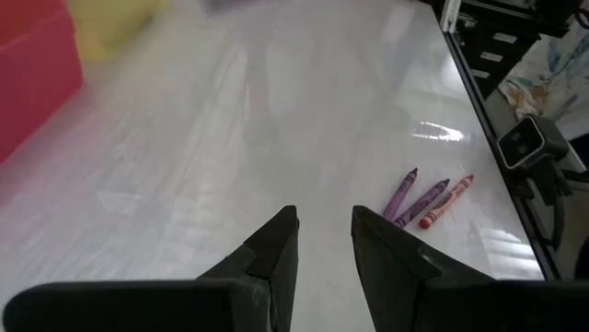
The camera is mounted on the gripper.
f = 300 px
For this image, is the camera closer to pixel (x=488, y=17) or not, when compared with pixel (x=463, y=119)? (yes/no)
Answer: no
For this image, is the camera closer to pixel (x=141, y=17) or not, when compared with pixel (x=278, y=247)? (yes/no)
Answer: no
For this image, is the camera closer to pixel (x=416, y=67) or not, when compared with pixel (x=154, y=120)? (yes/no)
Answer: no
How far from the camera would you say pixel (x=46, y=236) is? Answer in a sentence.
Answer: The photo places pixel (x=46, y=236) at a depth of 188 millimetres.
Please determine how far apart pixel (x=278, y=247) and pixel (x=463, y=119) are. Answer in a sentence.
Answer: As the crow flies, pixel (x=278, y=247) to pixel (x=463, y=119) is 366 millimetres.
